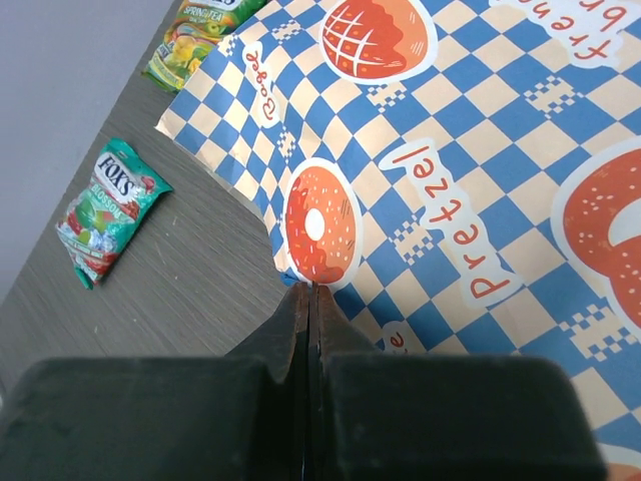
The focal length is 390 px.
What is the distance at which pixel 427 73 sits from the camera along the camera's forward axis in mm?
149

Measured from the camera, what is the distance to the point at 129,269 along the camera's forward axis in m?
0.462

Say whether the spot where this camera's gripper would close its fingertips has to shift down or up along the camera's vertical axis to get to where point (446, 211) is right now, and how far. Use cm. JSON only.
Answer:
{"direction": "up", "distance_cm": 2.9}

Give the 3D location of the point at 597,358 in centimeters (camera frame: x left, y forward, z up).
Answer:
(-7.7, 10.6, -3.1)

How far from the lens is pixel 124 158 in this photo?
0.489 metres

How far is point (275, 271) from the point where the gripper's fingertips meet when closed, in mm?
215

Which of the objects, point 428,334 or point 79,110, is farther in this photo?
point 79,110

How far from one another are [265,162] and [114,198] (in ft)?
1.139

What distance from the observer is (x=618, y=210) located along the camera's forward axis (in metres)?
0.111

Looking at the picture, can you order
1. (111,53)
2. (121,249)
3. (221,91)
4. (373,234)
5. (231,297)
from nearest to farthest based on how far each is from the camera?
(373,234), (221,91), (231,297), (121,249), (111,53)

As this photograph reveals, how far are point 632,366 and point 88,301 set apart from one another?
53.1 cm

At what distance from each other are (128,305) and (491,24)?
1.437ft

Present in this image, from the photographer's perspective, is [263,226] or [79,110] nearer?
[263,226]

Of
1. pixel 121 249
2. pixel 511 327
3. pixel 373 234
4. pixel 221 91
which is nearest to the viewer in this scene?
pixel 511 327

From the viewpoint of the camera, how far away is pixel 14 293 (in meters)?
0.577

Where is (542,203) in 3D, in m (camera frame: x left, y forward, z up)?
(-0.070, 0.120, 0.013)

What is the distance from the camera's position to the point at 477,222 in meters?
0.125

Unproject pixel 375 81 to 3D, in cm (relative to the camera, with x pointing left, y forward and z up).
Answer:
(-2.3, 15.3, 6.4)

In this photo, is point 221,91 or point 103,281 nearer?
point 221,91

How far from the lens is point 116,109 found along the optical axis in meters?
0.562

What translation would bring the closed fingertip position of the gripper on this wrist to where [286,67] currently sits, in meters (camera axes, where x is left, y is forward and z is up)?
(0.010, 0.018, 0.093)

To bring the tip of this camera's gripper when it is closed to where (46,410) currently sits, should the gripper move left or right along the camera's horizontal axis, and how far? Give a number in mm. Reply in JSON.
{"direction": "left", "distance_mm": 20}

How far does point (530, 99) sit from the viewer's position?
0.433 feet

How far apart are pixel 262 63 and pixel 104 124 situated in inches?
19.44

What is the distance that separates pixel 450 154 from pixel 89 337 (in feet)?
1.579

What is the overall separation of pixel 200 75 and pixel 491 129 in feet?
0.429

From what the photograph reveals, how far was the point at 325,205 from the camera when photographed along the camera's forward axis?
6.11 inches
